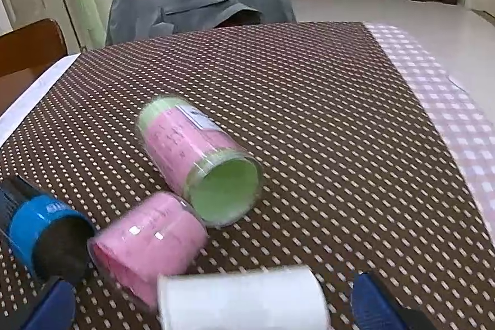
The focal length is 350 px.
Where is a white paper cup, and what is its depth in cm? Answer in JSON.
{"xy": [227, 325], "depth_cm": 16.5}
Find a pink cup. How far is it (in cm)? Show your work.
Pixel: (159, 239)
Opposite edges: (119, 218), (185, 271)
Span in the image = √((185 - 119)² + (271 - 218)²) = 85 px
True span ≈ 5.8 cm
Depth = focal length · true span / span in the image = 350 · 5.8 / 85 = 23.9 cm
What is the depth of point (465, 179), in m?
0.270
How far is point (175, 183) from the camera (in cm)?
27.0
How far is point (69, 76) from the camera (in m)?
0.626
